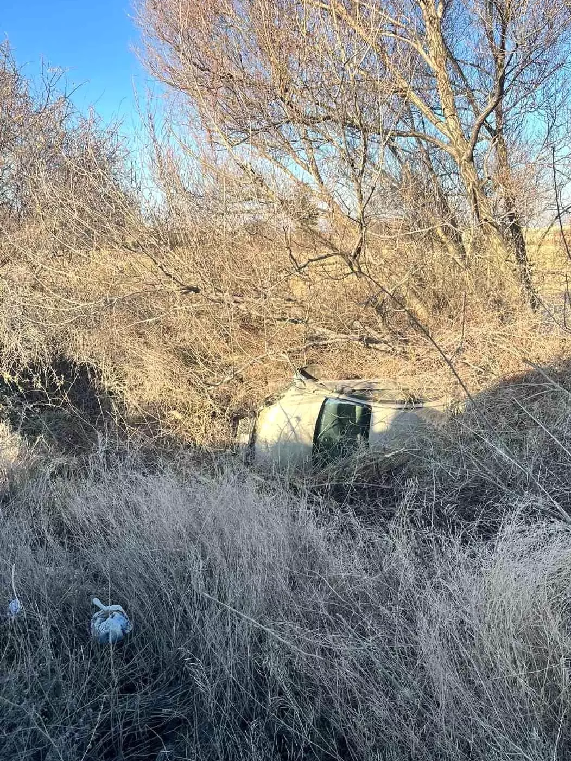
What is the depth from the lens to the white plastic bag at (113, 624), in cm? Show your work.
Edge pixels: (97, 598), (97, 643)
Actual size across the view ≈ 23.3 cm
Size in the image = 643 − 598 = 45 px
Focal length ≈ 570 px
Depth = focal length × actual size ÷ size in the image = 570 × 23.3 ÷ 45 = 295.1 cm
